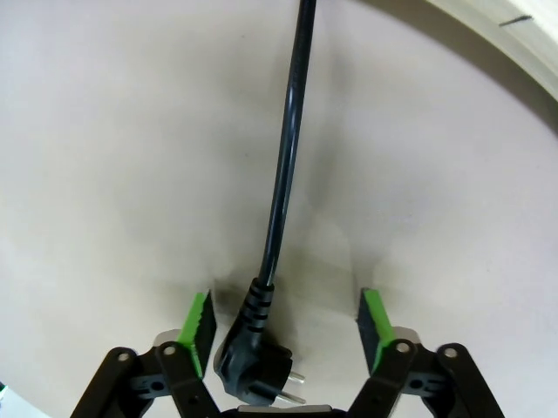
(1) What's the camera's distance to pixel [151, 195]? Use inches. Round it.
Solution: About 6 in
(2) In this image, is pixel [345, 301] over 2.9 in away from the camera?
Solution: Yep
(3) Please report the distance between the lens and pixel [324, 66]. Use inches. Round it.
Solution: About 5 in
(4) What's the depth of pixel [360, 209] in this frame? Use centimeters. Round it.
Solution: About 14 cm
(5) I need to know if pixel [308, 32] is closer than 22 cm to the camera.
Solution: Yep
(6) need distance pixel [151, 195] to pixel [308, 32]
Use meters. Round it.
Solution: About 0.10 m
